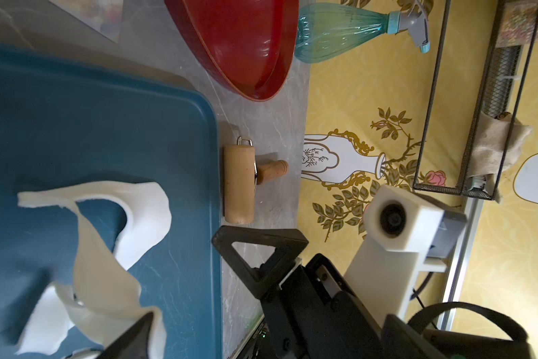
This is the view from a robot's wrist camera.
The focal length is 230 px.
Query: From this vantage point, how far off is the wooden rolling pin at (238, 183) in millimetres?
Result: Relative to the camera, the wooden rolling pin at (238, 183) sits at a depth of 285 mm.
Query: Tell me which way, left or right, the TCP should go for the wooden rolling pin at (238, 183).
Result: Aligning the TCP with the wooden rolling pin at (238, 183) requires a shift to the left.
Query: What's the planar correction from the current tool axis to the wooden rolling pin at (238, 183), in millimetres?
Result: To center the wooden rolling pin at (238, 183) on the tool axis, the gripper moves 35 mm to the left and 26 mm down.
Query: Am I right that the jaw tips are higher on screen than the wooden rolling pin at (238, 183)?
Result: No.
